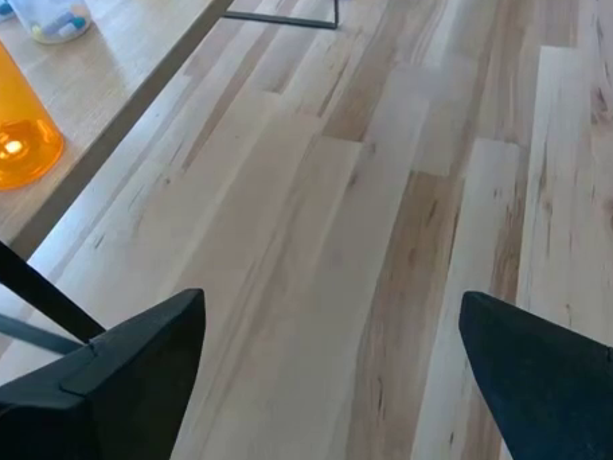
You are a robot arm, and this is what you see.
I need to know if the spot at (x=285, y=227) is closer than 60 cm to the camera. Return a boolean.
true
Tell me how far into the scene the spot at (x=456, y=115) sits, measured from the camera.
Measured from the camera, the spot at (x=456, y=115) is 38.9 cm away.
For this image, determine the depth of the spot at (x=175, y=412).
The image puts the spot at (x=175, y=412) at a depth of 8.6 cm.
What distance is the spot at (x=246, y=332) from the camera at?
The distance from the camera to the spot at (x=246, y=332) is 28.6 cm.
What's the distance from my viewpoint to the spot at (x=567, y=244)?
The image puts the spot at (x=567, y=244) at a depth of 30.5 cm.
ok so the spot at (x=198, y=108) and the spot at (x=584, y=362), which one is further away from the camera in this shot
Comparing the spot at (x=198, y=108) with the spot at (x=584, y=362), the object at greater depth is the spot at (x=198, y=108).
